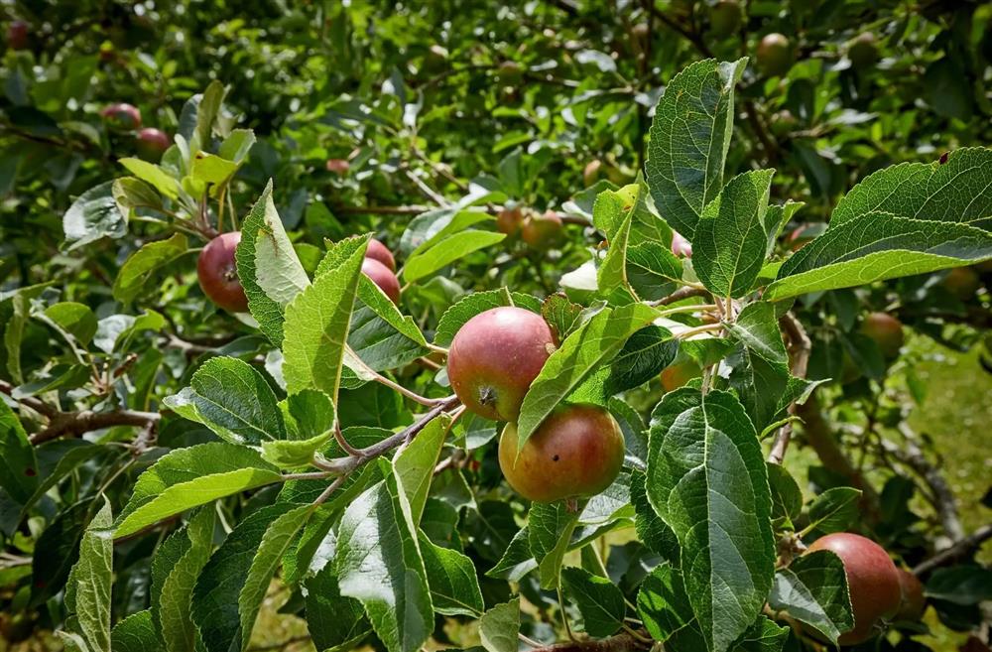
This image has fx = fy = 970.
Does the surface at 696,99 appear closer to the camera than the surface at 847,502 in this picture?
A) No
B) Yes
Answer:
B
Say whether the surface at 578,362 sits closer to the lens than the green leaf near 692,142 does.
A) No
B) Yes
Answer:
B
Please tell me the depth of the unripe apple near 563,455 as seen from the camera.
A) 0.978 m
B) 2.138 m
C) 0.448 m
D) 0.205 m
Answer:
C
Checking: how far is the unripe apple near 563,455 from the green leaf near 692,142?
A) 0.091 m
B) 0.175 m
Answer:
B
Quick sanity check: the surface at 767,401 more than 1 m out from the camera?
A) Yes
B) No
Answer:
B
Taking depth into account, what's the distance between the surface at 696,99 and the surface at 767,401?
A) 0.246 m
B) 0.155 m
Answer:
B
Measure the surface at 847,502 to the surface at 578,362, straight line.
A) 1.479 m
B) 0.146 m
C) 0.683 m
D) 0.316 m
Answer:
D
